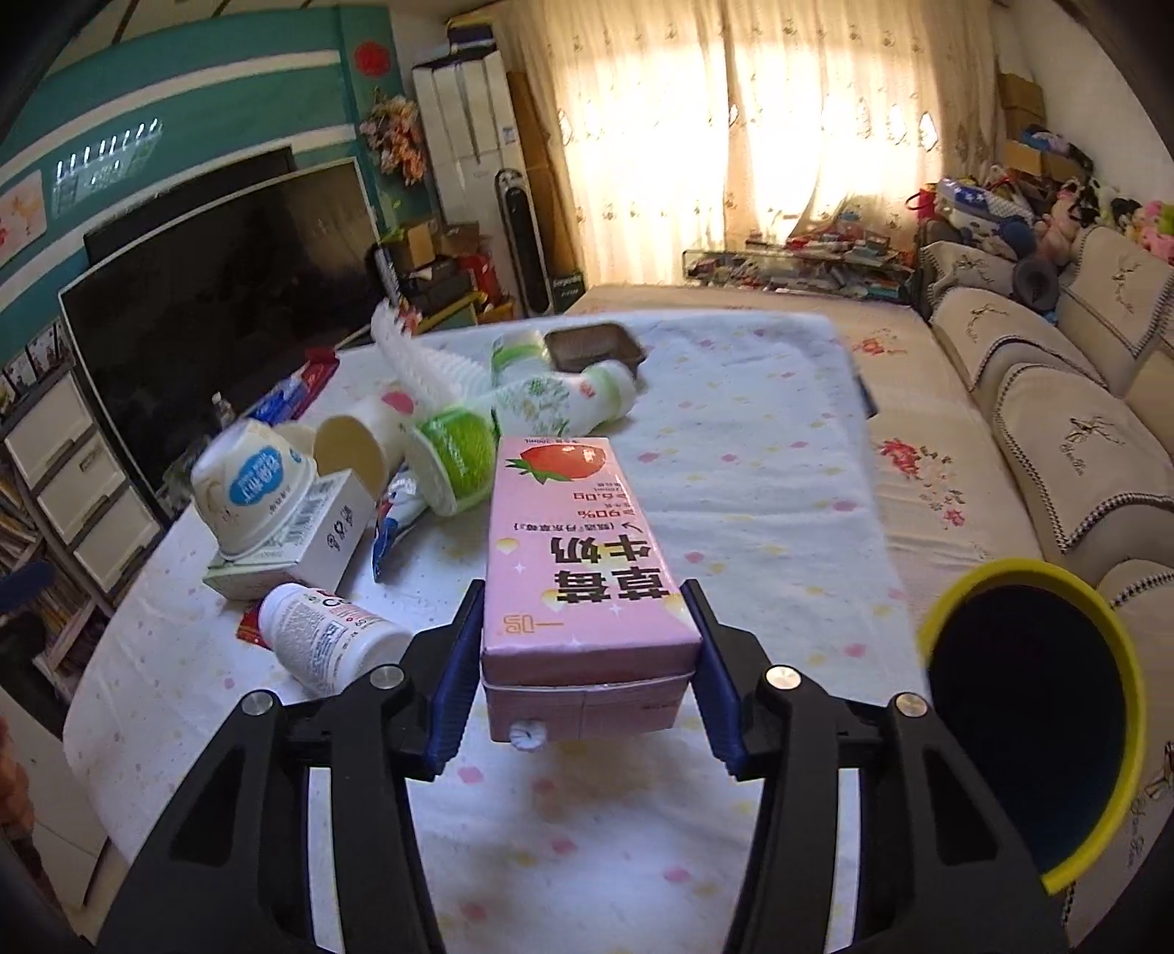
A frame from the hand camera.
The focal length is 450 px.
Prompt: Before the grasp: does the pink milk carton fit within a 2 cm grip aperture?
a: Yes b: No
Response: b

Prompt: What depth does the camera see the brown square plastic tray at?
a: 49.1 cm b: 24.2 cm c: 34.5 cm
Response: c

